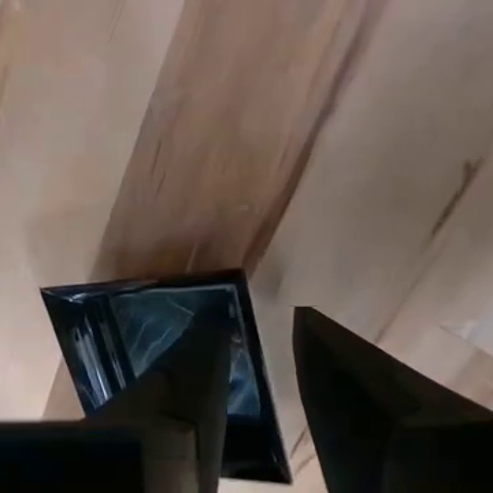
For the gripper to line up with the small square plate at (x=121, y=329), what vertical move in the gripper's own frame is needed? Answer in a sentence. On the wrist cam picture, the small square plate at (x=121, y=329) is away from where the fingers aim, vertically, by 3 millimeters down.
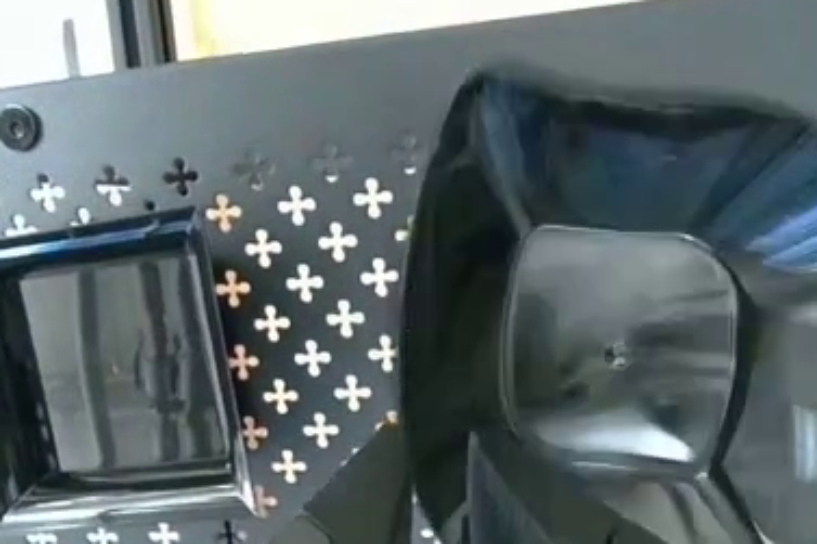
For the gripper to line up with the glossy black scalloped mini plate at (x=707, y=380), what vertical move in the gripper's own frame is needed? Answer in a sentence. On the wrist cam picture, the glossy black scalloped mini plate at (x=707, y=380) is away from where the fingers aim, vertically, by 2 millimeters up.
